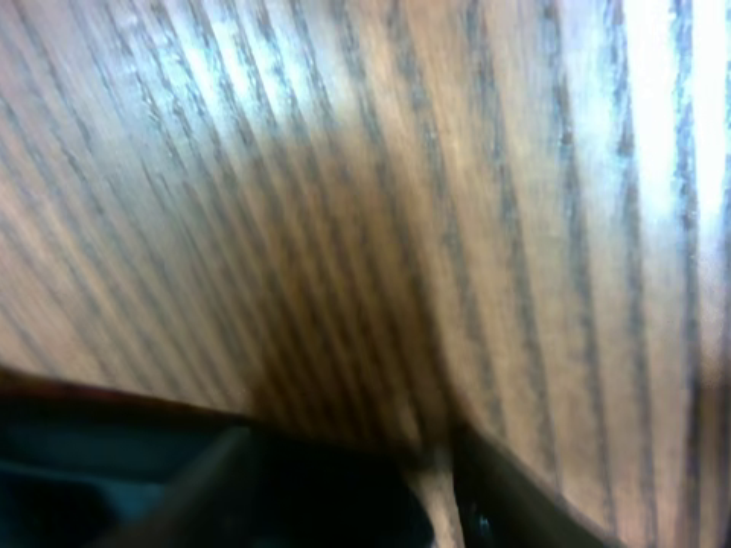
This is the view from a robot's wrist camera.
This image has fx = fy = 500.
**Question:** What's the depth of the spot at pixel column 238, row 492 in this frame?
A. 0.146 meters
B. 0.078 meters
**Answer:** B

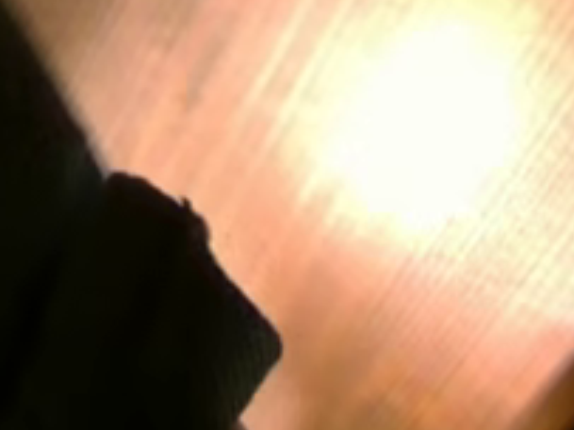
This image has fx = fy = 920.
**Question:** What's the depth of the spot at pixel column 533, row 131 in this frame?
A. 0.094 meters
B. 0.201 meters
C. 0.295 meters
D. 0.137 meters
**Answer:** C

